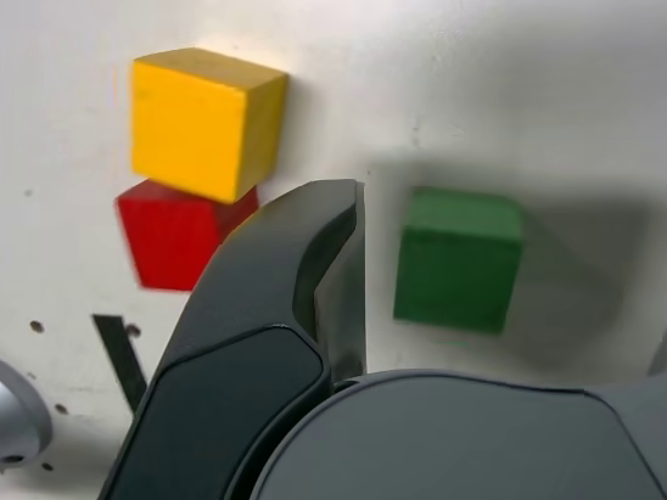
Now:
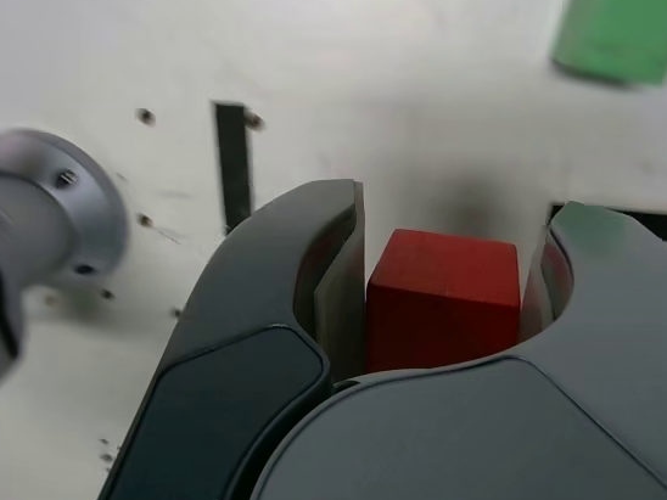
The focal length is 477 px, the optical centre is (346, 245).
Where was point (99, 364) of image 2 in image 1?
out of view
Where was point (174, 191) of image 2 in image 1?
[80, 386]
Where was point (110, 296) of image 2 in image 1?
[49, 467]
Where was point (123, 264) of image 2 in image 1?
[54, 443]
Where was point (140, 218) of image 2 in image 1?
[56, 406]
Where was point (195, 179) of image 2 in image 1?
[95, 376]
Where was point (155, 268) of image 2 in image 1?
[82, 446]
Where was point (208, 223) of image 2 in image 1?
[117, 411]
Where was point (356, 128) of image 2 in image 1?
hidden
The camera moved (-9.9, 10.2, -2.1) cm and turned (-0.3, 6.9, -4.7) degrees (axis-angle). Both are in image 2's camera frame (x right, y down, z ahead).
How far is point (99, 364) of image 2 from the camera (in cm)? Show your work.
Same point in image 1: out of view, so can't triangulate
Estimated depth ~ 36.3 cm
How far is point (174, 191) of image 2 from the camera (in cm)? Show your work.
Same point in image 1: (80, 386)
Lens distortion: small
Without the rotation = (80, 386) rotated by (0.3, -6.9, 4.7) degrees = (-12, 368)
Disparity in x = -12 - 174 = -186 px
Pixels from centre = -12 - 346 = -358 px
Depth = (focal length * move right - pixels from centre * move ahead) / disparity = (477 * (-9.9) - (-358) * (-2.1)) / (-186) = (-4722.3 - 751.8) / (-186) = -5474.1 / (-186) = 29.4 cm
